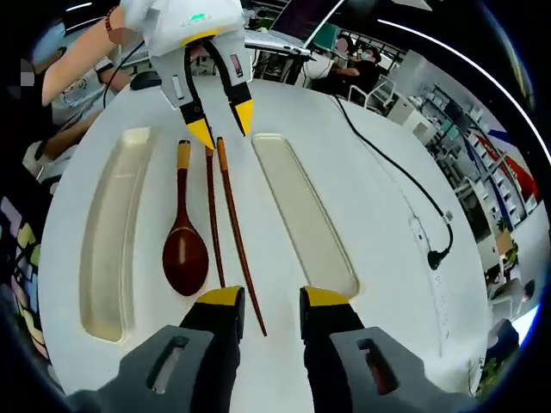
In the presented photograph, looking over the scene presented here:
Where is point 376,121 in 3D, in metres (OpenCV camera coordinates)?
(0.346, -0.283, 0.487)

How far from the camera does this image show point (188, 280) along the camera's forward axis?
0.395 ft

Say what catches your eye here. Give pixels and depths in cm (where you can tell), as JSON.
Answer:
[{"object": "laptop", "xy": [297, 21]}, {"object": "black power cable", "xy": [413, 181]}, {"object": "wooden spoon", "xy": [185, 251], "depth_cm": 13.3}, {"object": "chopsticks", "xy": [232, 206], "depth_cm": 18.0}]

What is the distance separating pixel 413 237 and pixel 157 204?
37.3 cm

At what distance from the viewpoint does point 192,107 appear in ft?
0.493

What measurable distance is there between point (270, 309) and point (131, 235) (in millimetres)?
146

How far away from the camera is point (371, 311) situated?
0.515 feet

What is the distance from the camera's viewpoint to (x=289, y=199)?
207 mm

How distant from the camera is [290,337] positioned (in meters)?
0.128

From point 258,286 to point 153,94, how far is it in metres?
0.402

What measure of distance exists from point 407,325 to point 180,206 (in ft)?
1.032

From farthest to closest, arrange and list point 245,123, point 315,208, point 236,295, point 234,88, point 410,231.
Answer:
point 410,231 → point 315,208 → point 245,123 → point 234,88 → point 236,295

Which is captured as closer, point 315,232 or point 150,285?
point 150,285

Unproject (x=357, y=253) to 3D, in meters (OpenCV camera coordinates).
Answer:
(0.100, 0.055, 0.194)

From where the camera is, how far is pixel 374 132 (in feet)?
1.374

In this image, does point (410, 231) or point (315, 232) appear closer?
point (315, 232)

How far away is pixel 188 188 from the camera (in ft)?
0.589

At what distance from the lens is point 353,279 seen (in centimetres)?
17.4
